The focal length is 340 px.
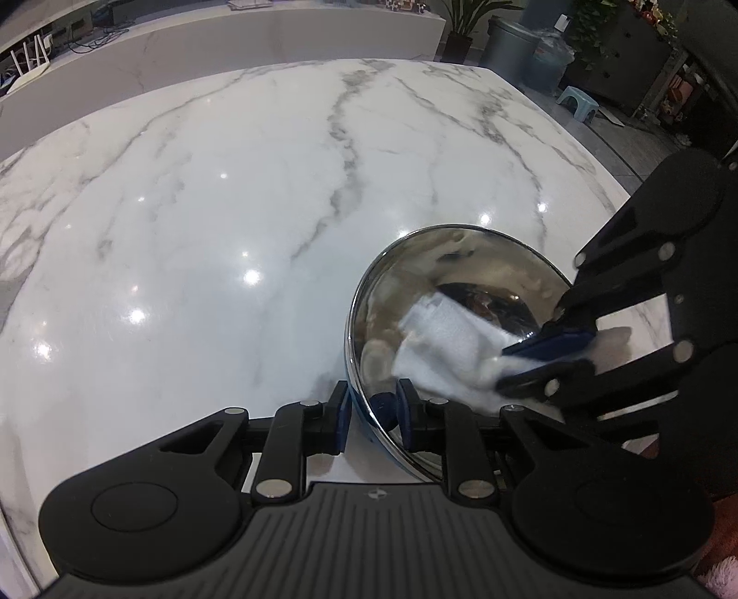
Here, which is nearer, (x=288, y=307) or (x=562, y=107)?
(x=288, y=307)

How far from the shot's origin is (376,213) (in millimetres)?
256

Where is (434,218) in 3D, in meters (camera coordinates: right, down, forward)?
(0.047, -0.071, 0.266)

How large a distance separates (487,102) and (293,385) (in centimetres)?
46.8

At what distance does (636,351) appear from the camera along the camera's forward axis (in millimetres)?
246

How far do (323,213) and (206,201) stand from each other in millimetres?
92

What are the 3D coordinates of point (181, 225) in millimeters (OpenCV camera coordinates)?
(-141, -60, 218)

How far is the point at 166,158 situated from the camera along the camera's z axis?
0.817 feet

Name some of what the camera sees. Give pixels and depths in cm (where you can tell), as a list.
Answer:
- towel (442, 341): 18.8 cm
- potted plant (466, 27): 122.8 cm
- white grey-veined marble table (230, 207): 23.3 cm
- small blue stool (582, 101): 148.4 cm
- round polished steel bowl (369, 322)
- grey bin (512, 46): 121.4 cm

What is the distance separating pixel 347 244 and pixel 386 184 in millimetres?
77

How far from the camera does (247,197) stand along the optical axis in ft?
0.789

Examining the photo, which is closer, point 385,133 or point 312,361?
point 312,361

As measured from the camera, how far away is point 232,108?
30.0 cm

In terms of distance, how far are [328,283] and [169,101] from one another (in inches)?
12.62

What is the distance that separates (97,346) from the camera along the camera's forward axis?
162mm

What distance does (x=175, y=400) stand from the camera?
16.2cm

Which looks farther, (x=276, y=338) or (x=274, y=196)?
(x=274, y=196)

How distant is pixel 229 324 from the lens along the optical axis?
19.0 centimetres
